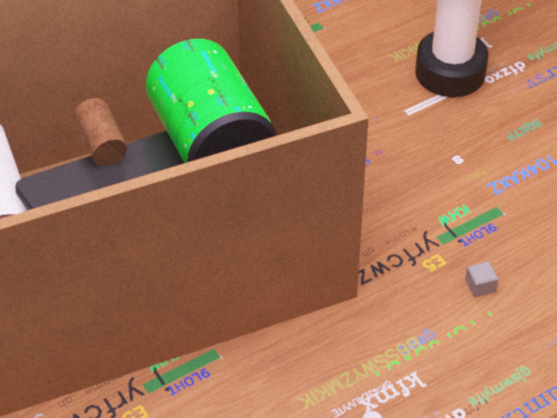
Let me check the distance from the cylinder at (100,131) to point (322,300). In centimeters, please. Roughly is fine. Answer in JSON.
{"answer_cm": 24}
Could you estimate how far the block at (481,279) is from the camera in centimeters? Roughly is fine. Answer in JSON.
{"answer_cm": 121}
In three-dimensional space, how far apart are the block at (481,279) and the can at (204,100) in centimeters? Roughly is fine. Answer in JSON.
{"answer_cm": 30}
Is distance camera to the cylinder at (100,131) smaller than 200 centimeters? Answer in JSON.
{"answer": true}
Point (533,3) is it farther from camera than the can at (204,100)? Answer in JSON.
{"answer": true}
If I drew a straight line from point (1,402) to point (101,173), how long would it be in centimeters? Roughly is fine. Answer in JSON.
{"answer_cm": 20}
